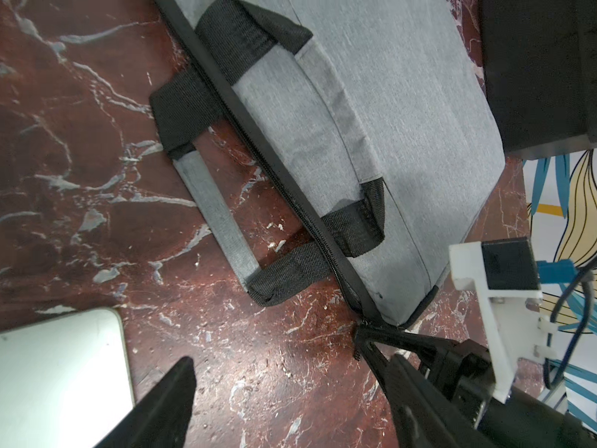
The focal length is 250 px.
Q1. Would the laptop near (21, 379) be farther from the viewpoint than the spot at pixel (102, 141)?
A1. No

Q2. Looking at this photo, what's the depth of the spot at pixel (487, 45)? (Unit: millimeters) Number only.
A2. 399

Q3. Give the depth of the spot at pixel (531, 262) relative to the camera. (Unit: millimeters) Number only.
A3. 155

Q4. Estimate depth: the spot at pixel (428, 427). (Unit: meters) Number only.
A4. 0.069

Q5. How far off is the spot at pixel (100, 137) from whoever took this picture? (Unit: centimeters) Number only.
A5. 15.1

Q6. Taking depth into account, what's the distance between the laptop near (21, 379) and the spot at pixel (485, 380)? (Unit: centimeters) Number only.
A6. 25.2

